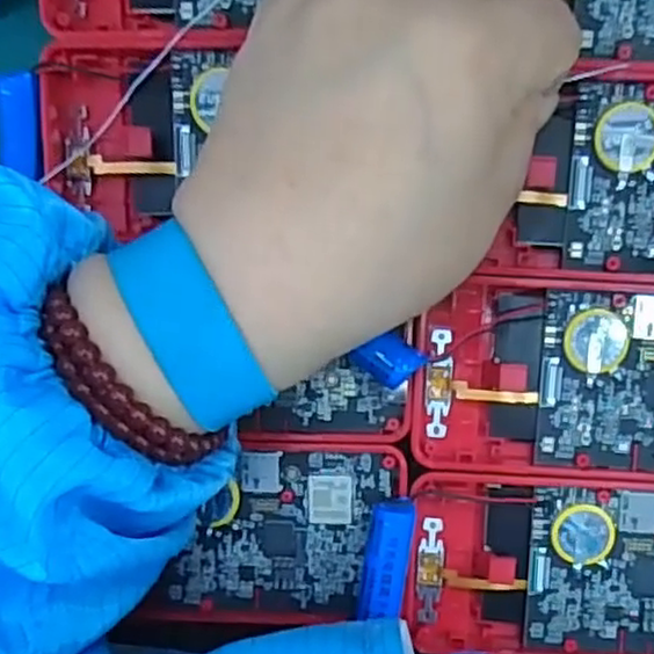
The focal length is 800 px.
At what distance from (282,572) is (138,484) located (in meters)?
0.100

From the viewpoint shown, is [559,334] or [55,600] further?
[559,334]

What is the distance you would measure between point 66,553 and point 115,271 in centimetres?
6.7

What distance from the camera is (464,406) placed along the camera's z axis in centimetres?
26.0

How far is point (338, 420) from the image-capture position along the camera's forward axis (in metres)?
0.264

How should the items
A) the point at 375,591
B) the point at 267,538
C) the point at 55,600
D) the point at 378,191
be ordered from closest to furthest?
1. the point at 378,191
2. the point at 55,600
3. the point at 375,591
4. the point at 267,538

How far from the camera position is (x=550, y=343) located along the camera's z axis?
0.252m

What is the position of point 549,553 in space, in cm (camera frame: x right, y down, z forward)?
(7.4, 7.5, 25.2)

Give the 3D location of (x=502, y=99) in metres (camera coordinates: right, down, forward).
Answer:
(0.043, -0.053, 0.196)

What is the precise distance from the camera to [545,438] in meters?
0.253

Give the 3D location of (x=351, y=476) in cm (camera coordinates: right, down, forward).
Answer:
(0.9, 5.0, 26.3)

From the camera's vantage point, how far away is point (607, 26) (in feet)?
0.817

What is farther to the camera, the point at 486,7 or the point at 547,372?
the point at 547,372

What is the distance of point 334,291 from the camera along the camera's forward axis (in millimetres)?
186

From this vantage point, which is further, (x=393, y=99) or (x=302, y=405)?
(x=302, y=405)

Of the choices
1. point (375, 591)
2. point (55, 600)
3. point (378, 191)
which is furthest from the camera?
point (375, 591)

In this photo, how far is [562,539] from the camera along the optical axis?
248 mm

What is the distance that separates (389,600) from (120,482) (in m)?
0.103

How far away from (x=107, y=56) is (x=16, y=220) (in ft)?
0.318

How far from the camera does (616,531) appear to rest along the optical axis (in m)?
0.247

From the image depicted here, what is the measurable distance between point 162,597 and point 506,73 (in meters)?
0.195

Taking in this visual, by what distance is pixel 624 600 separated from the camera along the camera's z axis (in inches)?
9.76
